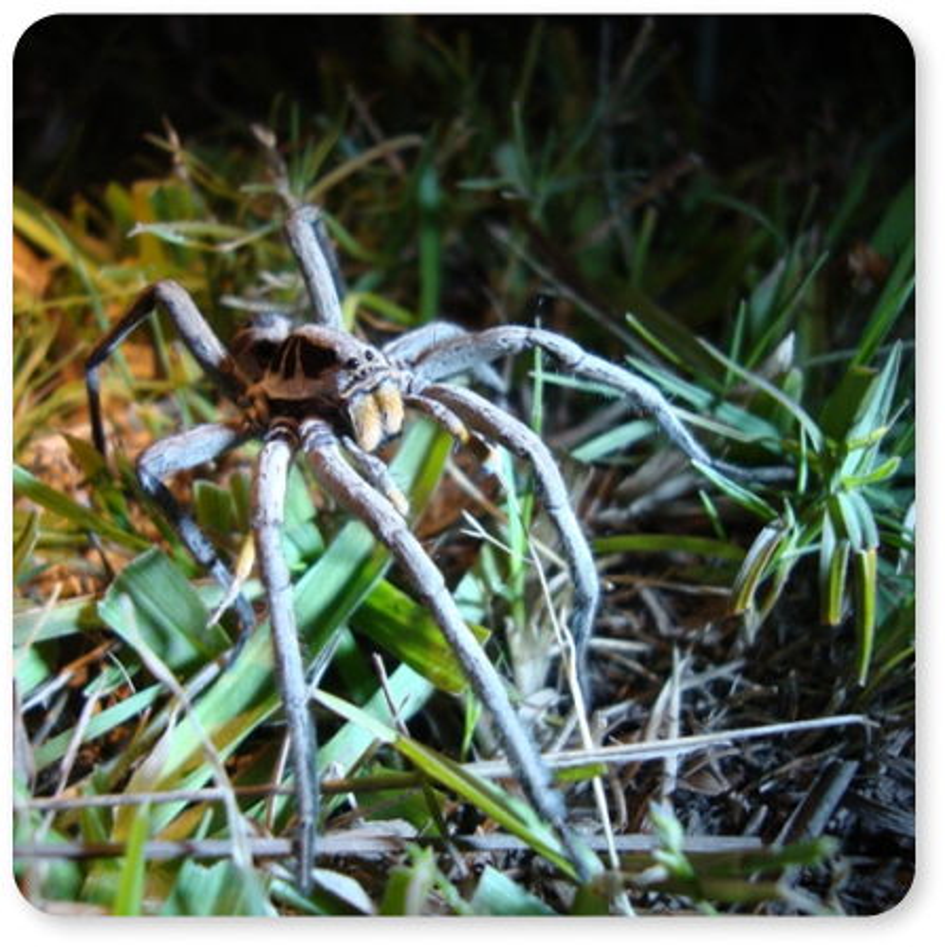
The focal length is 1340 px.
Input: Could you estimate how far the sunlit grass blade at pixel [461, 783] is from the camera?
Output: 13.9 cm
